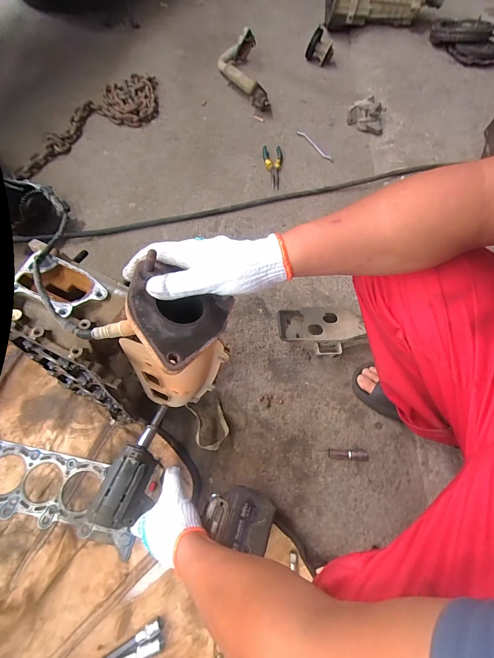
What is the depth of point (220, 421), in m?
0.58
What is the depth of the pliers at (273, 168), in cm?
99.8
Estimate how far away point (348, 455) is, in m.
0.62
